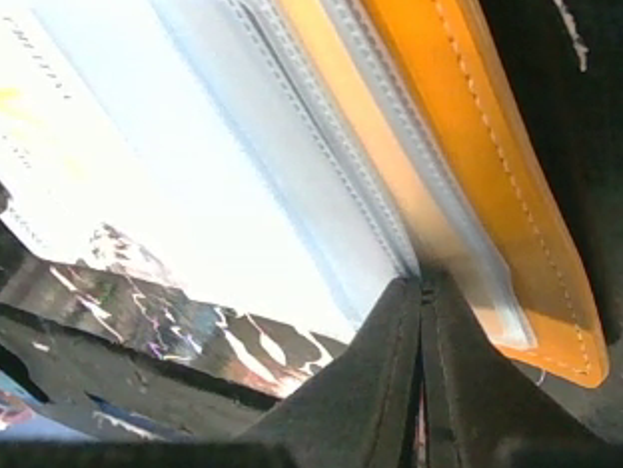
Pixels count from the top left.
1. I need to know: is the orange cover at 464,49 nearer the camera than point 328,255 is?
Yes.
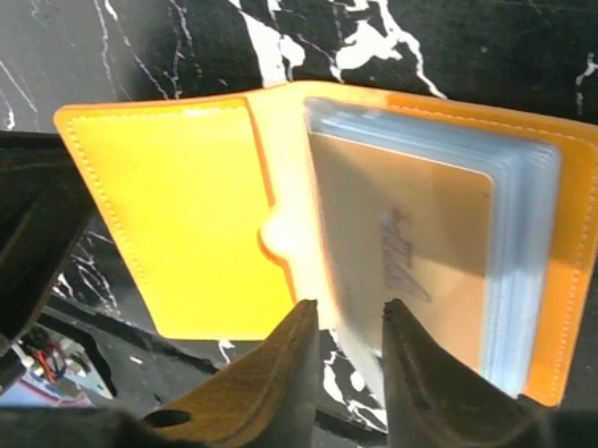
2. I need to know: is point 291,295 nearer the camera than the gold-tan credit card at 409,237 is?
No.
